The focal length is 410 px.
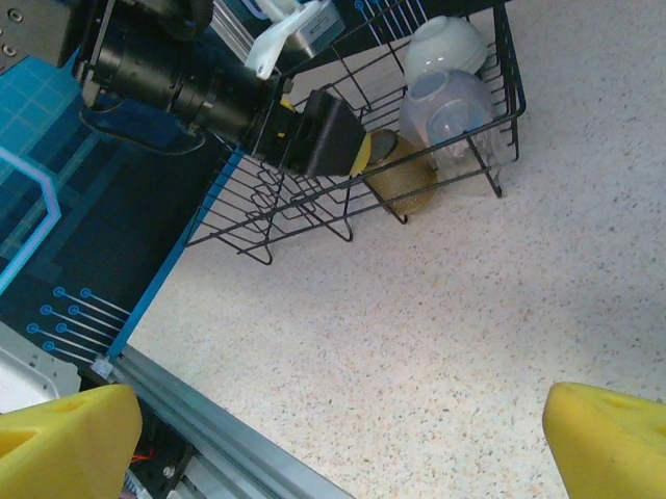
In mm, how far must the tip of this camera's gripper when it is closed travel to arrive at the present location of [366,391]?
325

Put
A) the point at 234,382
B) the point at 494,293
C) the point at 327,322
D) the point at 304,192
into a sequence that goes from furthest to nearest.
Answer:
the point at 304,192 > the point at 234,382 > the point at 327,322 > the point at 494,293

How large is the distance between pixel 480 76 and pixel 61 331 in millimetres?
816

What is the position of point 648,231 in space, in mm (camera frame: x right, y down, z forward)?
(256, -18, 328)

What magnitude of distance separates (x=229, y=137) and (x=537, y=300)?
28.8cm

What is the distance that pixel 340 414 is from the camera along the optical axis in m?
0.40

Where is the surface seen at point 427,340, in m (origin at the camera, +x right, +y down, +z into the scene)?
(0.089, 0.084, 0.392)

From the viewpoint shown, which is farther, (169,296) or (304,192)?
(169,296)

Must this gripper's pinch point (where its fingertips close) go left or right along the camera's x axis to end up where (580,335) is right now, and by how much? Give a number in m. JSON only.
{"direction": "right", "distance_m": 0.191}

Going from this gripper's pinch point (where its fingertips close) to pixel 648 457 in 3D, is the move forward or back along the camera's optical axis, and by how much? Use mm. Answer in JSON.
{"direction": "back", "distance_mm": 29}

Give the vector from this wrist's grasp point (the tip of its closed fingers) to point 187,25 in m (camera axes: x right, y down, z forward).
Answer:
(-0.093, -0.178, 0.159)

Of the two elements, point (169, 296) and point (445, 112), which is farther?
point (169, 296)

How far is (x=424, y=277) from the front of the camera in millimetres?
434

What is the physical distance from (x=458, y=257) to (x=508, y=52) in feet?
0.65

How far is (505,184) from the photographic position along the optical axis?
0.44 m

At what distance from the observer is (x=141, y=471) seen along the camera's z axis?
514 millimetres

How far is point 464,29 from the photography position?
51.4 centimetres

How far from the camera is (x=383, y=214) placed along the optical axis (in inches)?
20.68

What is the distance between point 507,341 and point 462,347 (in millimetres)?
39

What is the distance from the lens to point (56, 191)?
28.22 inches

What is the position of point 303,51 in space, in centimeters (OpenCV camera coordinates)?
(-2.4, -15.5, 31.0)

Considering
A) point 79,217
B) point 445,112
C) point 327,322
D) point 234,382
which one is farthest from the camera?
point 79,217

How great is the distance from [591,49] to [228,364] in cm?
59.1

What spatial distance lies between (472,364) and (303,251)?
29.9 cm

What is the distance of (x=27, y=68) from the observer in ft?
2.21

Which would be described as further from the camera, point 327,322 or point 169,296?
point 169,296

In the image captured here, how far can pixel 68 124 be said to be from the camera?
0.72m
